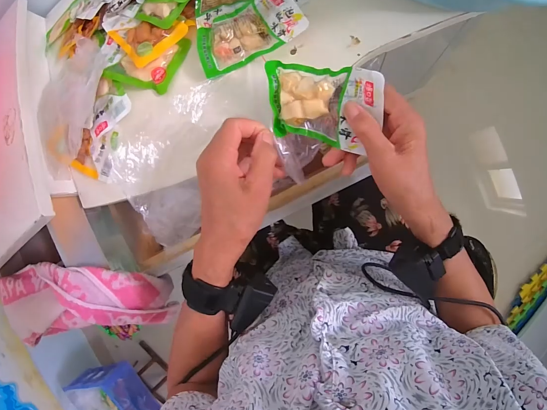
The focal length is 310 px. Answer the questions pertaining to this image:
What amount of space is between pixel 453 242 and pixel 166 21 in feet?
1.372

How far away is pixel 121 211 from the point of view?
440mm

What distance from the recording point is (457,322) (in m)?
0.313

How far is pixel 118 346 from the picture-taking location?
4.126 ft

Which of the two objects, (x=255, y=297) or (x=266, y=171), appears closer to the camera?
(x=266, y=171)

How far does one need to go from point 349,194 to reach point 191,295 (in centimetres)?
29.4

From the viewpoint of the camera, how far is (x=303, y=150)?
16.05 inches

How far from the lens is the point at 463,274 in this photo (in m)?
0.280

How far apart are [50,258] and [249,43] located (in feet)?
1.704

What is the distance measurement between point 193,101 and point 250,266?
11.29 inches

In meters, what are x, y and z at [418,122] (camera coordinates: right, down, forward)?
(0.128, -0.072, 0.241)

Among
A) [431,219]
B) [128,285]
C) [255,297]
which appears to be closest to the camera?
[431,219]

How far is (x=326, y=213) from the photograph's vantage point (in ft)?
1.684

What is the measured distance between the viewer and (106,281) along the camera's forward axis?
351 mm

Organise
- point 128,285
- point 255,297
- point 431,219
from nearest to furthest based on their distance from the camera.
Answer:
point 431,219, point 255,297, point 128,285

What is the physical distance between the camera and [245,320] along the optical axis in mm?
321

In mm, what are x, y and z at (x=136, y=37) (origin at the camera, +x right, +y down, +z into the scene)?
(-178, -213, 320)

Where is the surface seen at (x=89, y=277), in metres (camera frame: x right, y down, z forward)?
(-0.239, 0.097, 0.337)

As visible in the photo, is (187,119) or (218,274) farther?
(187,119)

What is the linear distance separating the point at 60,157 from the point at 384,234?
51.1 centimetres

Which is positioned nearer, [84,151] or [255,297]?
[255,297]

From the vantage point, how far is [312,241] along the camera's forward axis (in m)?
0.536

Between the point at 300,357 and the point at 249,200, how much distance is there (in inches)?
6.03
